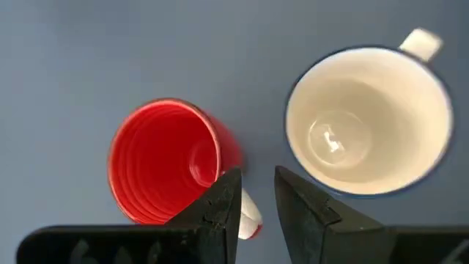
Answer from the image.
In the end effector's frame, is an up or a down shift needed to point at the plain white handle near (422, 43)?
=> up
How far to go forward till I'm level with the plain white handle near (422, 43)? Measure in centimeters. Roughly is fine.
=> 5 cm
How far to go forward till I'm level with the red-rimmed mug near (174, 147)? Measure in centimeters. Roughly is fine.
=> 10 cm
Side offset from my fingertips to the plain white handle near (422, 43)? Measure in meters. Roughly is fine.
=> 0.10 m right
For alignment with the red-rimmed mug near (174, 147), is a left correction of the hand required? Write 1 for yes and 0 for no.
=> 1
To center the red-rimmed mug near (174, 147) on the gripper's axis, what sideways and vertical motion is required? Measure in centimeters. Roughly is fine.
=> 7 cm left and 3 cm down
